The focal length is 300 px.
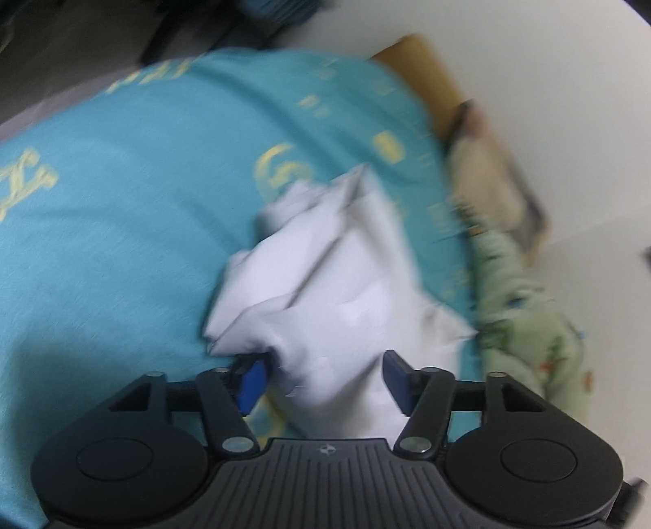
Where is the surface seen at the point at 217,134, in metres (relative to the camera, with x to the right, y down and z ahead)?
(-0.090, -0.122, 0.216)

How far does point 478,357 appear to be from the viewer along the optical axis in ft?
1.918

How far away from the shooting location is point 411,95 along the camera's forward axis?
905 millimetres

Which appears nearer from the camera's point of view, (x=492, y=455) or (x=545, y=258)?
(x=492, y=455)

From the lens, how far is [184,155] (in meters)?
0.186

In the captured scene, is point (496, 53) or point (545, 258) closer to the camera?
point (496, 53)

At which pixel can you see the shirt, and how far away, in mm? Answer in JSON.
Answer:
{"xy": [325, 285], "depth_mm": 161}

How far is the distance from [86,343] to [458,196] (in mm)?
967

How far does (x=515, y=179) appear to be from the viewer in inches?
37.77

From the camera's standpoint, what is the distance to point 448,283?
577 mm

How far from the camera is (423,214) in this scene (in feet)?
1.837

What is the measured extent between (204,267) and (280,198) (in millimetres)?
103

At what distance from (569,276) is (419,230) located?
1042mm

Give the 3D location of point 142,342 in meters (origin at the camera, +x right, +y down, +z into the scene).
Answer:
(-0.093, 0.029, 0.131)

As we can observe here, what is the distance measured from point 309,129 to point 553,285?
127.1 centimetres

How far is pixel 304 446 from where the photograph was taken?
2.38 inches

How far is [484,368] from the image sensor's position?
1.875 feet

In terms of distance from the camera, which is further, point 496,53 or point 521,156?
point 521,156
